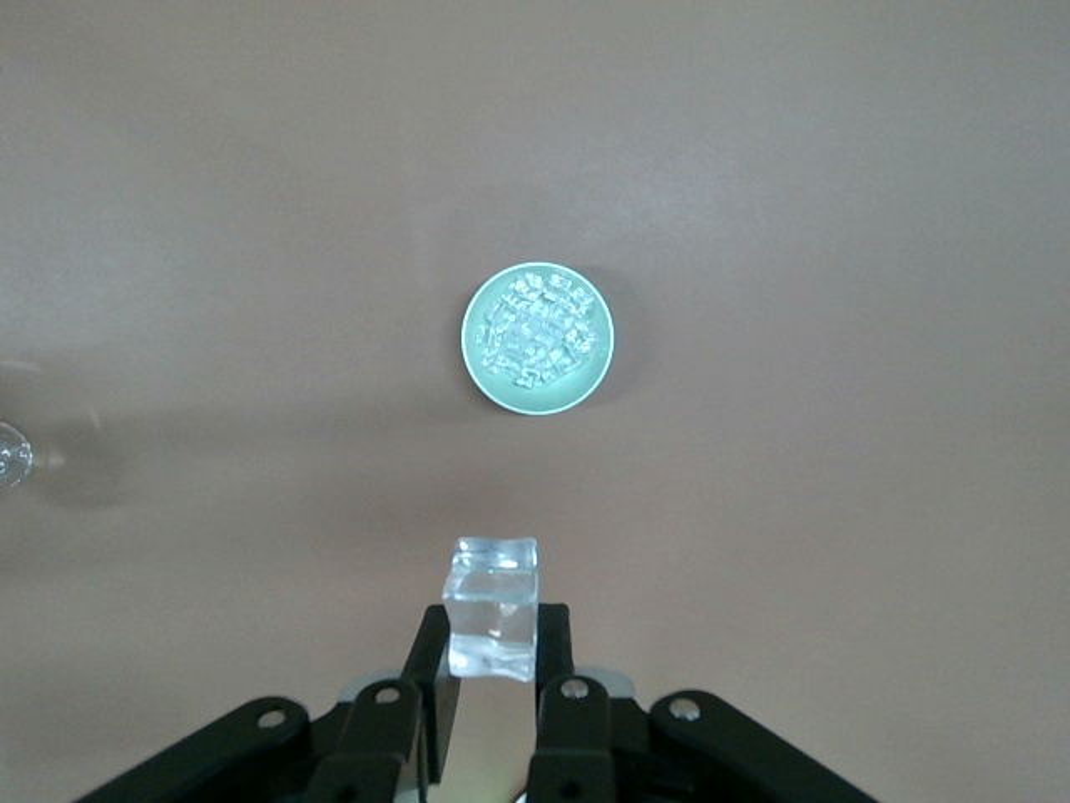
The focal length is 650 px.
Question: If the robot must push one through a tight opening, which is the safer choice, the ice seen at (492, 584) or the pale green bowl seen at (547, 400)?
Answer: The ice

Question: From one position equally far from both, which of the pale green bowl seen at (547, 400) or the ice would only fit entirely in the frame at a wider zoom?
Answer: The pale green bowl

